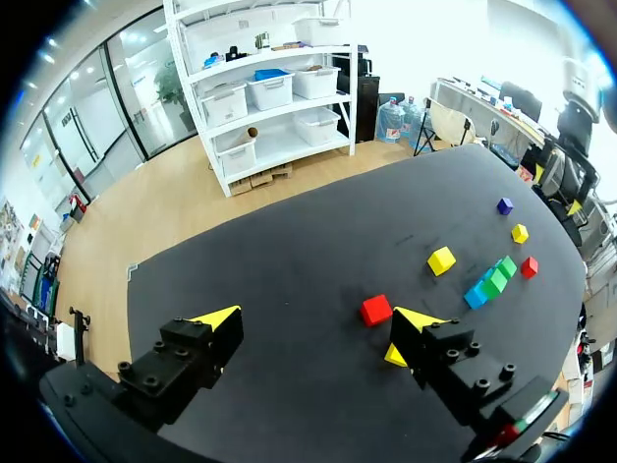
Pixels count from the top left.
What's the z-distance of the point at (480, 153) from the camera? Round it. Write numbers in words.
Twenty inches
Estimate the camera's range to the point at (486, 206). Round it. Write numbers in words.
Fourteen inches
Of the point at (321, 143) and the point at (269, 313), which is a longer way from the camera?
The point at (321, 143)
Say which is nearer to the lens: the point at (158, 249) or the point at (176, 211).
The point at (158, 249)
